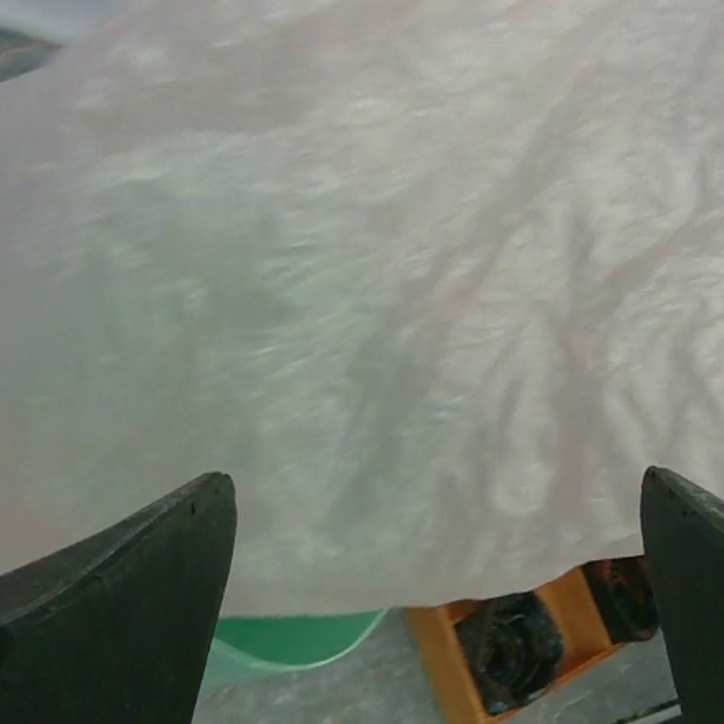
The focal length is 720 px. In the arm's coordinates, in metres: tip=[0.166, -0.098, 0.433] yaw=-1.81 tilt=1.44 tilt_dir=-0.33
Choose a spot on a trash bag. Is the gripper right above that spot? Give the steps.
Trash bag: at (372, 255)
Spot straight below the gripper: (73, 709)
Gap right in the picture ≈ -0.010 m (measured in the arm's xy plane; from this camera angle, the point appears right of the landing spot)
Gap up in the picture ≈ 0.071 m
Picture right, in the arm's axes = (cos(yaw), sin(yaw)) = (cos(-1.81), sin(-1.81)) = (-0.237, -0.972)
Picture up, in the arm's axes = (-sin(yaw), cos(yaw)) = (0.972, -0.237)
Move = gap right × picture right + gap up × picture up = -0.010 × (-0.237, -0.972) + 0.071 × (0.972, -0.237) = (0.071, -0.007) m
Target = tip + move = (0.166, -0.098) + (0.071, -0.007) = (0.237, -0.105) m
Distance to move = √(0.071² + (-0.007)²) = 0.071 m
Lined up (within 0.02 m)? 0.071 ≥ 0.02, so no
